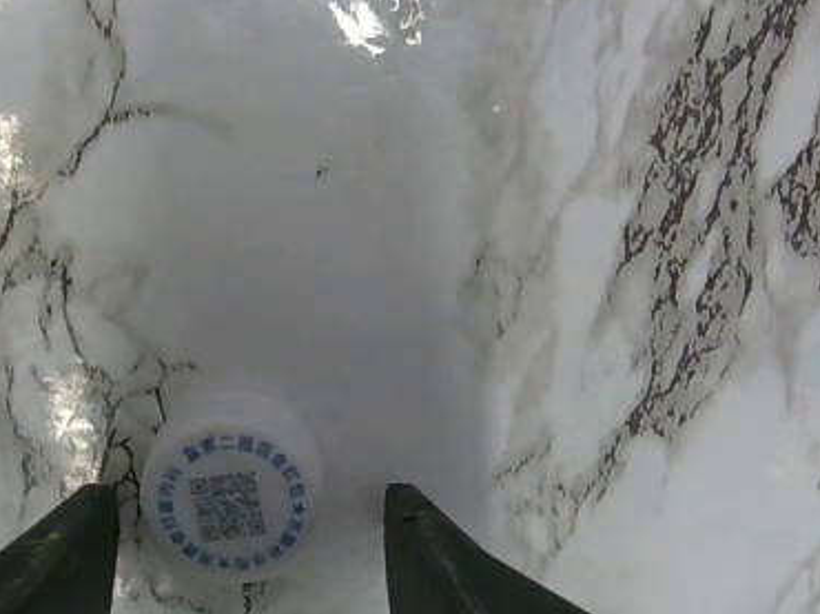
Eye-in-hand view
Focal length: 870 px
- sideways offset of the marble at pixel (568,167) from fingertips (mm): right: 50
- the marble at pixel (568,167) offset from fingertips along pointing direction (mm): 32
